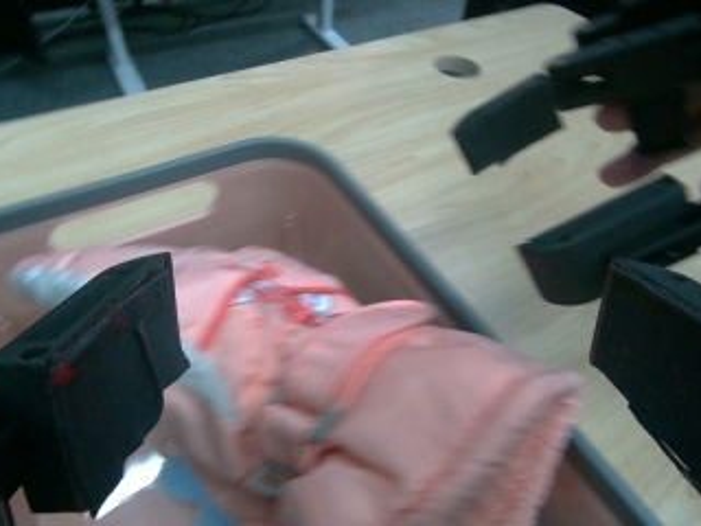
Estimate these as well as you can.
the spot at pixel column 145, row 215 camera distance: 0.272 m
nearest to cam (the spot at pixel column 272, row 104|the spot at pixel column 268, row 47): the spot at pixel column 272, row 104
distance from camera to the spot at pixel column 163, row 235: 0.253 m
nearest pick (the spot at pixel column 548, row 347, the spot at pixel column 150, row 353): the spot at pixel column 150, row 353
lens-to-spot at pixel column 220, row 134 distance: 0.398 m
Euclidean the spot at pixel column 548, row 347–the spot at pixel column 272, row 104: 0.310 m
